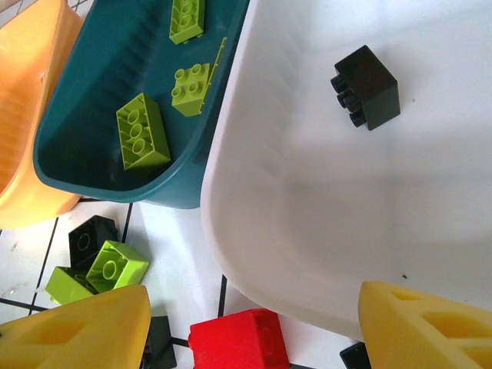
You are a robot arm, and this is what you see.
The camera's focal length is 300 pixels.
Would the white tub near (323, 192) mostly fit inside a crop of the image's right half?
Yes.

After mirroring the image left-to-right, would the black lego near (367, 87) sit to the right or left of the red lego near (237, 341)?
Left.

Which direction, right or left, would you tug the black lego near (367, 87) to get it nearer the middle of the image?
Left.

